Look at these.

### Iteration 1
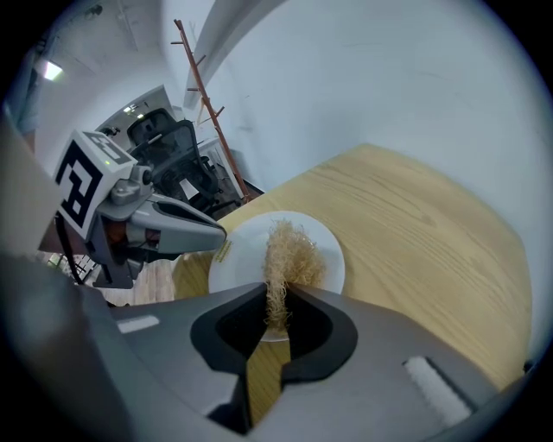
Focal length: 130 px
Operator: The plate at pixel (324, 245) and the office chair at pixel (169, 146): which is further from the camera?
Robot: The office chair
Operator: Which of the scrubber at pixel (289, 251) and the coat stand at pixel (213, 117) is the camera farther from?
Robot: The coat stand

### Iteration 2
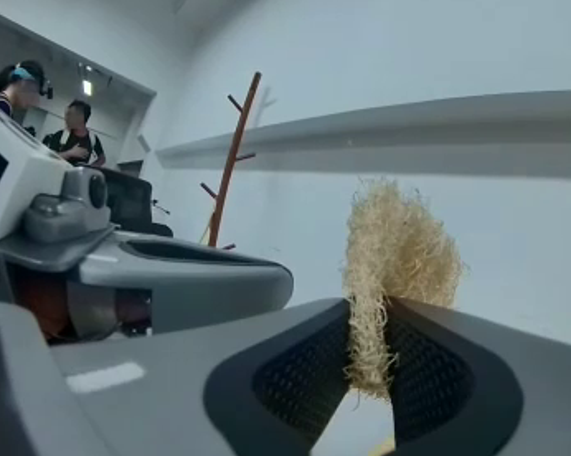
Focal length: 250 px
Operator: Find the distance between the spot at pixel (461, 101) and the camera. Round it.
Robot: Roughly 42 cm
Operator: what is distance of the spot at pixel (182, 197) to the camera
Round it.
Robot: Roughly 199 cm
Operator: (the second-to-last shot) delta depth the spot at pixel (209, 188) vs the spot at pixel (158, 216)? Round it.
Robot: Roughly 90 cm
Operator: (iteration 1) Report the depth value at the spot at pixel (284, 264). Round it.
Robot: Roughly 10 cm
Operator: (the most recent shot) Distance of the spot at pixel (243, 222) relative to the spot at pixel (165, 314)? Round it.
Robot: Roughly 119 cm
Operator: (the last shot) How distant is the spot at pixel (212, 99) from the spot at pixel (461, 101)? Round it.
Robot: Roughly 154 cm
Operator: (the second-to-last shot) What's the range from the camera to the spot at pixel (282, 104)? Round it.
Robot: Roughly 48 cm
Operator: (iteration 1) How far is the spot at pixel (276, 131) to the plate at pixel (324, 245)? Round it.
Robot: Roughly 73 cm
